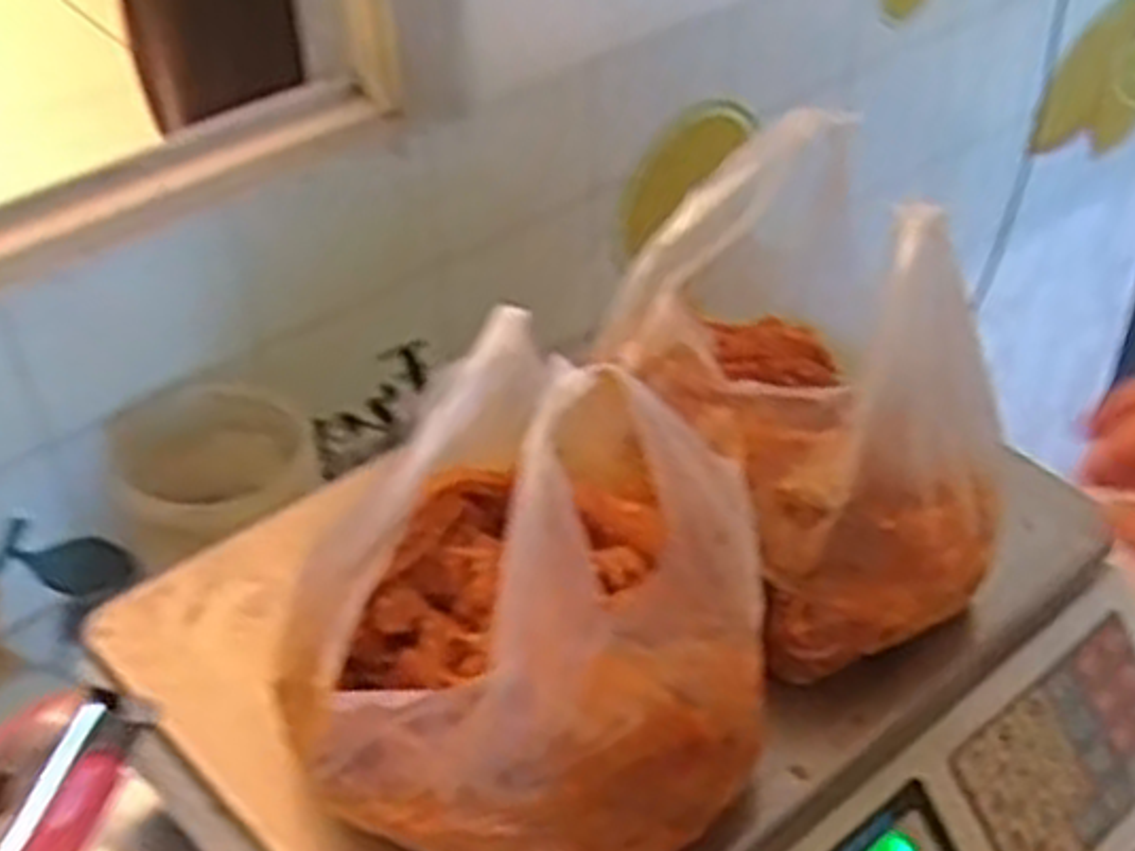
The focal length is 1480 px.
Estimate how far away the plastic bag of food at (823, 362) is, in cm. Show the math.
Opposite edges: (717, 168), (964, 612)
Real span ≈ 17.5 cm
Span in the image = √((964 - 717)² + (612 - 168)²) = 508 px
Distance = focal length × real span / span in the image = 1480 × 17.5 / 508 = 51.0 cm
